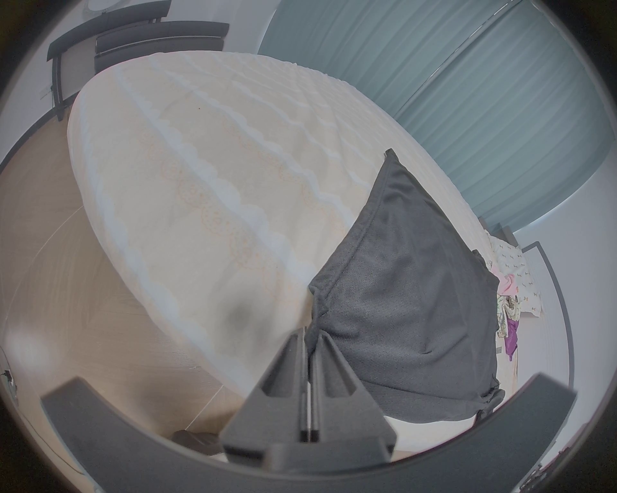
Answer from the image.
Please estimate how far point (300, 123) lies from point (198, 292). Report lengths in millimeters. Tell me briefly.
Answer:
The distance of point (300, 123) from point (198, 292) is about 242 millimeters.
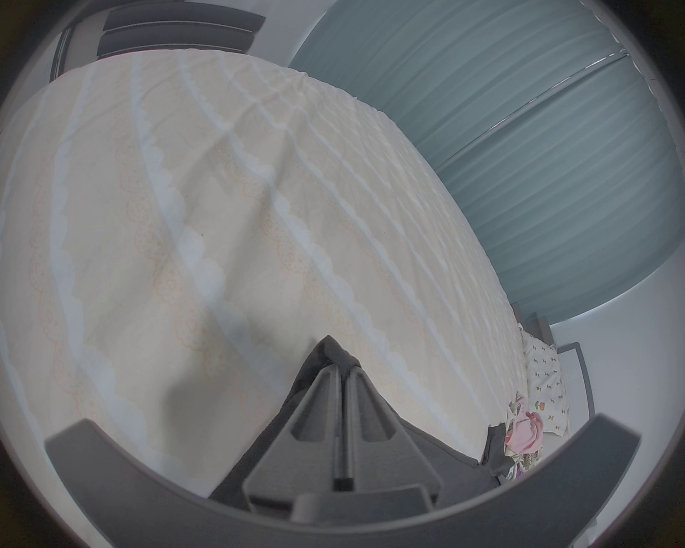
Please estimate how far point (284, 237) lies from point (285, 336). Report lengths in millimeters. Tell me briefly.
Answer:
The distance of point (284, 237) from point (285, 336) is about 69 millimeters.
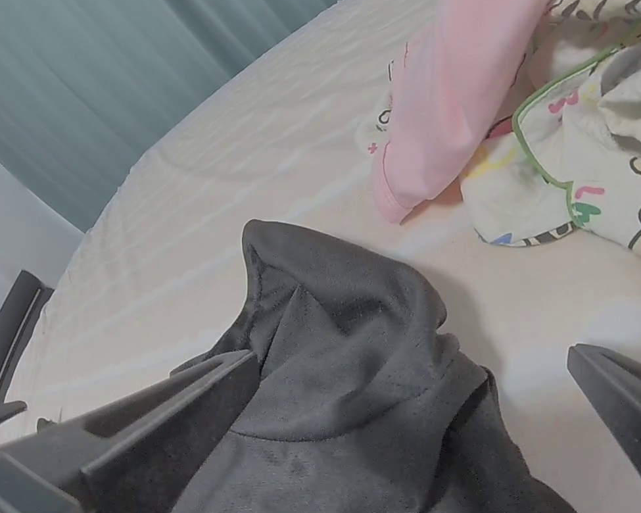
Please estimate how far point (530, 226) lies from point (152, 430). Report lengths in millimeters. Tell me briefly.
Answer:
The distance of point (530, 226) from point (152, 430) is about 131 millimeters.
